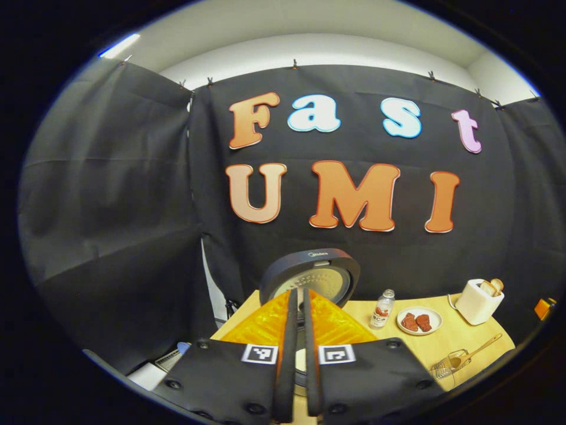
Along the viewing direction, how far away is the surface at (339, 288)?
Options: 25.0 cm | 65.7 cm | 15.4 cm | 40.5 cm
40.5 cm
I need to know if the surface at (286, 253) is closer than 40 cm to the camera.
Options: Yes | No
No
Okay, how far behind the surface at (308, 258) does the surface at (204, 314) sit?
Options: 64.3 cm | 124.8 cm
64.3 cm
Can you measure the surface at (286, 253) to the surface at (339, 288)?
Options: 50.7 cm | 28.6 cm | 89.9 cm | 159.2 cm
50.7 cm
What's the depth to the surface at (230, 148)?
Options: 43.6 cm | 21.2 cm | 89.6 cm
89.6 cm
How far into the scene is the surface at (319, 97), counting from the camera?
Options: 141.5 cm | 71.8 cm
71.8 cm
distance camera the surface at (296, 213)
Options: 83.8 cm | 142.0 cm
83.8 cm
